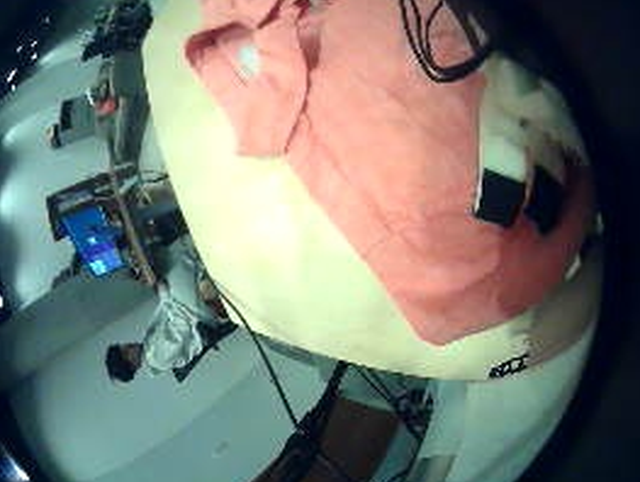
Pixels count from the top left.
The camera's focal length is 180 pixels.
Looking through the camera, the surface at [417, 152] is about nine centimetres away.
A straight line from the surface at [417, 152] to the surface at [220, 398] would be two hundred eleven centimetres long.
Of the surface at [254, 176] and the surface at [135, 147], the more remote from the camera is the surface at [135, 147].
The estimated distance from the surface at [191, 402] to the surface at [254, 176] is two hundred seven centimetres.
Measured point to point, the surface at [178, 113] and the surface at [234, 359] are two hundred seventeen centimetres apart.
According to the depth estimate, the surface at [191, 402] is one hundred centimetres from the camera.
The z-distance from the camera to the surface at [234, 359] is one hundred fifty-nine centimetres.
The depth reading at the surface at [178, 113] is nineteen centimetres.
